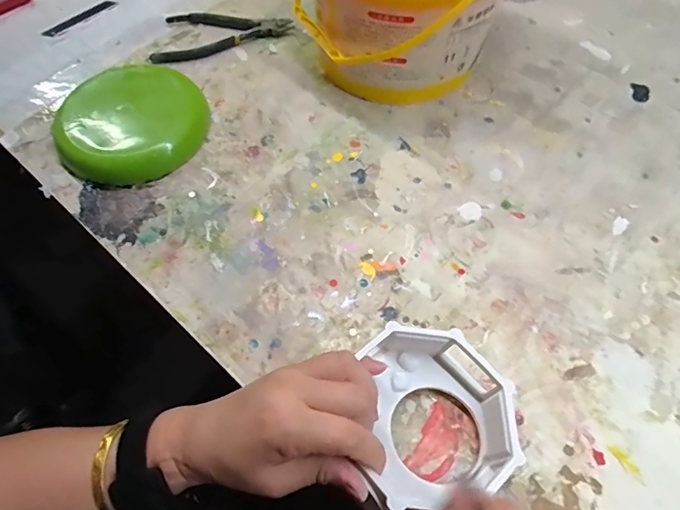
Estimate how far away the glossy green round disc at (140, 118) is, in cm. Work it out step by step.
Edge pixels: (51, 126), (209, 126)
Real span across the view ≈ 16.1 cm
Span in pixels = 209 − 51 = 158 px
Focal length ≈ 470 px
Distance from the camera = focal length × real span ÷ span in pixels = 470 × 16.1 ÷ 158 = 47.9 cm
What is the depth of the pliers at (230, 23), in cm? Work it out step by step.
Edge pixels: (150, 54), (291, 31)
Real span across the view ≈ 17.1 cm
Span in pixels = √((291 − 150)² + (54 − 31)²) = 143 px
Distance from the camera = focal length × real span ÷ span in pixels = 470 × 17.1 ÷ 143 = 56.2 cm
